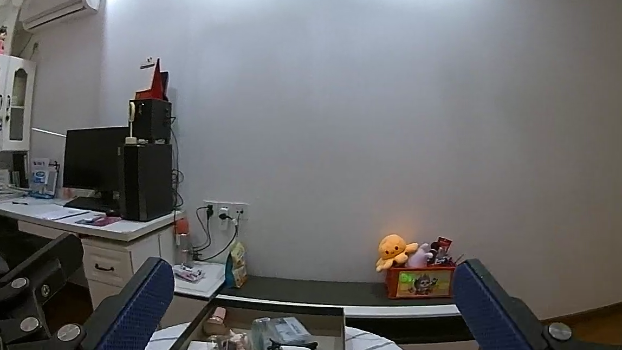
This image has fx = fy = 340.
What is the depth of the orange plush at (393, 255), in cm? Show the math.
Actual size ≈ 14.8 cm
Opposite edges: (388, 268), (401, 238)
Size in pixels = √((401 - 388)² + (268 - 238)²) = 33 px
Depth = focal length · actual size / size in pixels = 340 · 14.8 / 33 = 152.5 cm
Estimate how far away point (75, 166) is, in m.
1.615
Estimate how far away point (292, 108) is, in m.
1.647
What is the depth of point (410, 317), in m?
1.248
